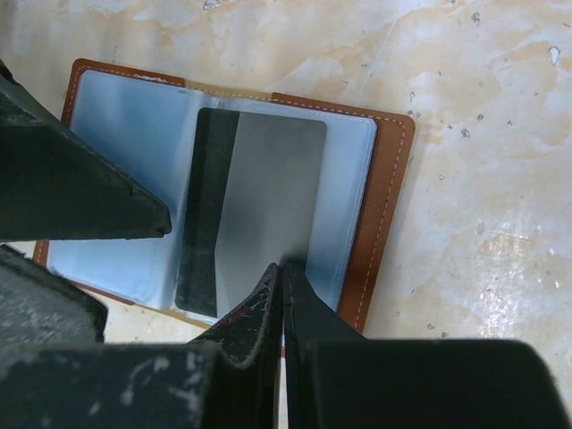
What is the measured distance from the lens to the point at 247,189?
0.157 m

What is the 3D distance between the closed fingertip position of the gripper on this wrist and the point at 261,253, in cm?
1.3

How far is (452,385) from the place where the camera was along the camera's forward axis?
0.102ft

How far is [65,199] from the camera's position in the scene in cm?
14.9

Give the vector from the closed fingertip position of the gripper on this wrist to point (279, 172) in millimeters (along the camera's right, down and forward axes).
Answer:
(-3, -38, 4)

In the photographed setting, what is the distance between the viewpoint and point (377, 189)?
0.148 metres

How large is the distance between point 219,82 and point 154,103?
0.029 metres

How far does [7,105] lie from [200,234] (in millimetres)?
82

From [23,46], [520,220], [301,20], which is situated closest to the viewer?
[520,220]

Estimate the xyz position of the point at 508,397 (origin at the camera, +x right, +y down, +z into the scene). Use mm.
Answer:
(18, 15, 30)

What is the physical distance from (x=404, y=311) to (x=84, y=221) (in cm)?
12.9

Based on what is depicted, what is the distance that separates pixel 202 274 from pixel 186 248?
0.044 feet

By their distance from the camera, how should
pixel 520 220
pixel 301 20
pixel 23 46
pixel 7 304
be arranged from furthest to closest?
pixel 23 46 > pixel 301 20 > pixel 520 220 > pixel 7 304

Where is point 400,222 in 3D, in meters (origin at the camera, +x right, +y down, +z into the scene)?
(0.044, 0.003, 0.148)

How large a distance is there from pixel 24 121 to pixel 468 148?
16.1 centimetres

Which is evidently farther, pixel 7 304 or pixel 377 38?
pixel 377 38

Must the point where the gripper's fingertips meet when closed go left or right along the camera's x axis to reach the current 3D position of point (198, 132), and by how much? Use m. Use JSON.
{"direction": "left", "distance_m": 0.036}

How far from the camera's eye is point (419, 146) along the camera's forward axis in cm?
14.6

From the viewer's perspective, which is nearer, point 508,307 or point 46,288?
point 46,288

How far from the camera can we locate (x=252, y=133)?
15.5cm

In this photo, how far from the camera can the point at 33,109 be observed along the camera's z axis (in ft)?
0.462

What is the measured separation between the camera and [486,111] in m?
0.140

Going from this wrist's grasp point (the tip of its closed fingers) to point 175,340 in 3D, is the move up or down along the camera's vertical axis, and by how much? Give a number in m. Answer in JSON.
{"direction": "down", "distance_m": 0.036}

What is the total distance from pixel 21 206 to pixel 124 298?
5.7 cm

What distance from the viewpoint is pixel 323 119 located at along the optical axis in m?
0.148

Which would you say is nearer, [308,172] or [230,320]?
[230,320]

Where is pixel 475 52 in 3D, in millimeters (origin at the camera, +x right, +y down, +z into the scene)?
(71, -60, 141)
